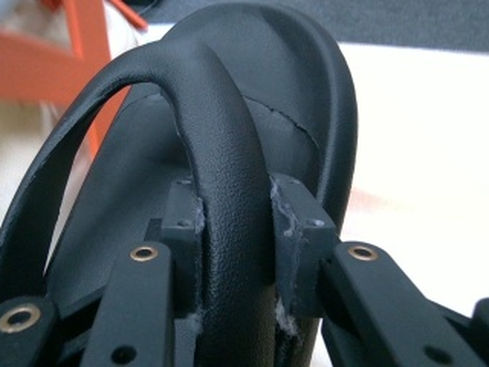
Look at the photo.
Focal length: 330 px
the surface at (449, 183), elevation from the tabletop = 0.0 centimeters
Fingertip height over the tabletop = 12.9 centimeters
